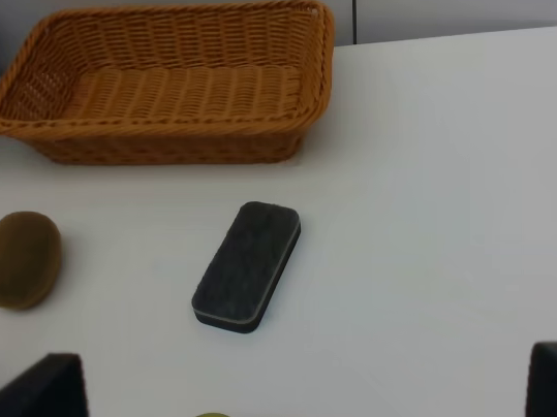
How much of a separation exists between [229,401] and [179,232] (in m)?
0.160

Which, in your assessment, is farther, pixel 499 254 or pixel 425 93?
pixel 425 93

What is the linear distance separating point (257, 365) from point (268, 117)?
0.649 ft

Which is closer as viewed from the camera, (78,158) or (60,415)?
(60,415)

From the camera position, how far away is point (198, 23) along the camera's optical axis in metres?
0.647

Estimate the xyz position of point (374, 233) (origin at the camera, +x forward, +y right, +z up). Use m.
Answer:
(0.492, 0.076, -0.020)

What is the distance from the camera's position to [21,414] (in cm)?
9.4

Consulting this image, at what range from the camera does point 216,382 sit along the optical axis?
0.419 meters

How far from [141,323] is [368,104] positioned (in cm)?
30.1

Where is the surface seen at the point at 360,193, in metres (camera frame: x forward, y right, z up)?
(0.524, 0.069, 0.013)

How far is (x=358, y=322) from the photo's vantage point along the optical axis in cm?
43.8

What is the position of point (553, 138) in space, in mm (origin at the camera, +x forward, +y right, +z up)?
(543, 238, 60)

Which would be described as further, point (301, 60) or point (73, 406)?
point (301, 60)

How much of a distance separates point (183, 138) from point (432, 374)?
27.5 cm

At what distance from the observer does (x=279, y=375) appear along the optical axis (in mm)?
417

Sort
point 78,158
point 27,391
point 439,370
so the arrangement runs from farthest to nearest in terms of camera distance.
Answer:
point 78,158 → point 439,370 → point 27,391

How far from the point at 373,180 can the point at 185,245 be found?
0.552 ft

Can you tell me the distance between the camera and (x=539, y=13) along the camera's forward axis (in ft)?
2.227

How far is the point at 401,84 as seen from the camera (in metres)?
0.620

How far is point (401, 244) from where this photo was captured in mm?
482

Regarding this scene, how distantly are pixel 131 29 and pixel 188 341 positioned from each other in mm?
364

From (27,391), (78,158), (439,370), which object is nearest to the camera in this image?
(27,391)

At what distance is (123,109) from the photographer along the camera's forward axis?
0.646 m
